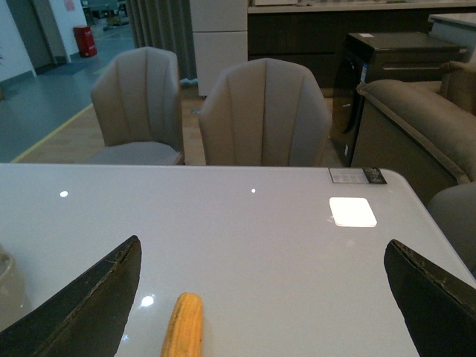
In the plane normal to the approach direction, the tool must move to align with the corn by 75 millimeters left and 269 millimeters down.
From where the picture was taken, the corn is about 366 millimeters away.
